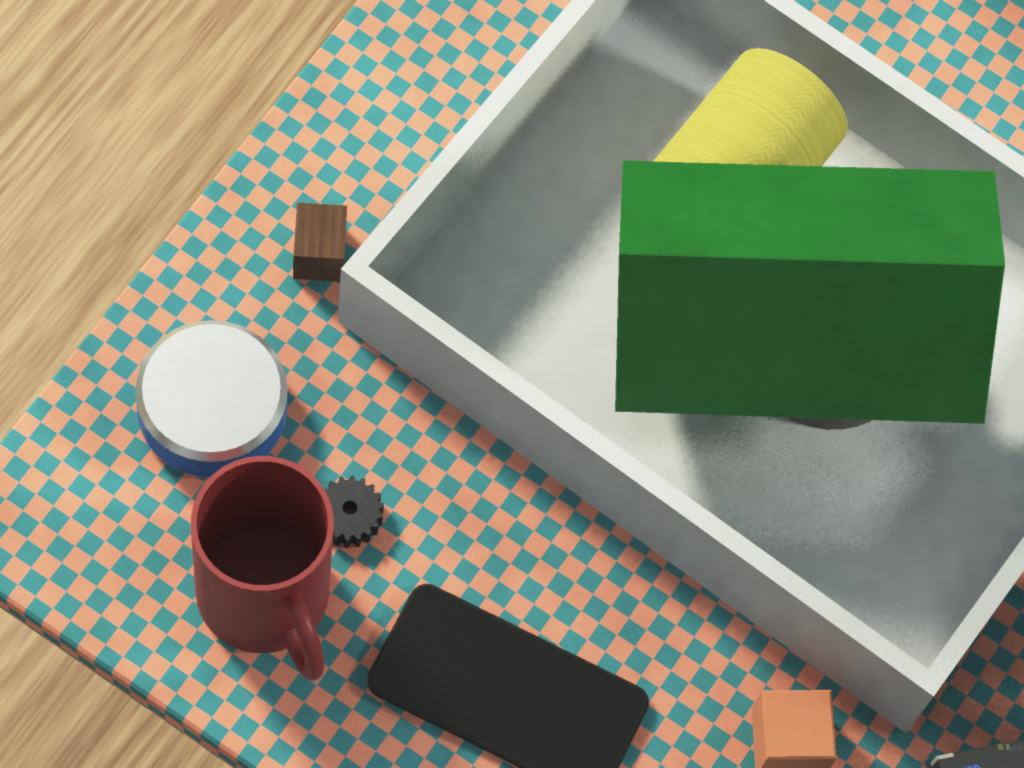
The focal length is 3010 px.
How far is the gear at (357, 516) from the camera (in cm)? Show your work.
Actual size ≈ 3.6 cm
Edge pixels: (350, 478), (362, 540)
Size in the image = √((362 - 350)² + (540 - 478)²) = 63 px
Depth = focal length · actual size / size in the image = 3010 · 3.6 / 63 = 172.0 cm
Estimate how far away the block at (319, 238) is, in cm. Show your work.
Actual size ≈ 4.4 cm
Edge pixels: (317, 279), (322, 204)
Size in the image = √((322 - 317)² + (279 - 204)²) = 75 px
Depth = focal length · actual size / size in the image = 3010 · 4.4 / 75 = 176.6 cm
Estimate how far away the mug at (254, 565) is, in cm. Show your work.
Actual size ≈ 7.2 cm
Edge pixels: (193, 562), (330, 570)
Size in the image = √((330 - 193)² + (570 - 562)²) = 137 px
Depth = focal length · actual size / size in the image = 3010 · 7.2 / 137 = 158.2 cm
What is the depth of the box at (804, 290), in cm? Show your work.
Actual size ≈ 20.1 cm
Edge pixels: (618, 285), (1000, 297)
Size in the image = √((1000 - 618)² + (297 - 285)²) = 382 px
Depth = focal length · actual size / size in the image = 3010 · 20.1 / 382 = 158.4 cm
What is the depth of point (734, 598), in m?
1.682
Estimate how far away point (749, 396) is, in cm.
163.6
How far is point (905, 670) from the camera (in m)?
1.610
